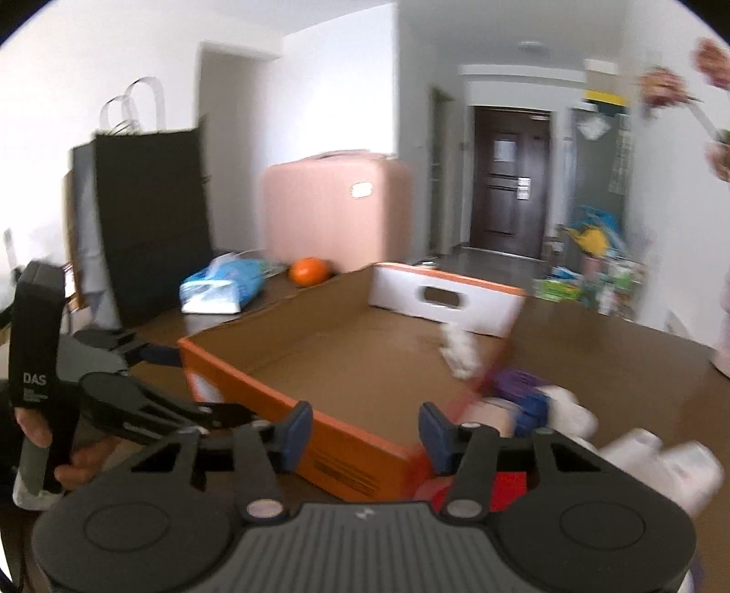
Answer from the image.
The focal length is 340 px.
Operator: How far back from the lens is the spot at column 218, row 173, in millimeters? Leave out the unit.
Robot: 3580
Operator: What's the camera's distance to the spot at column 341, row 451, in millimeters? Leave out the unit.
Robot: 183
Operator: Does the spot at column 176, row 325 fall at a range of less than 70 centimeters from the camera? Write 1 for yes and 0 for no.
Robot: 1
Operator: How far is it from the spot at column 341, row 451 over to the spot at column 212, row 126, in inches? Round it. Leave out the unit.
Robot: 179
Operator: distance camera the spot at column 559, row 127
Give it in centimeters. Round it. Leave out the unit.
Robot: 336
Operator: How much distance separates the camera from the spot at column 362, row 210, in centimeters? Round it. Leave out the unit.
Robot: 57
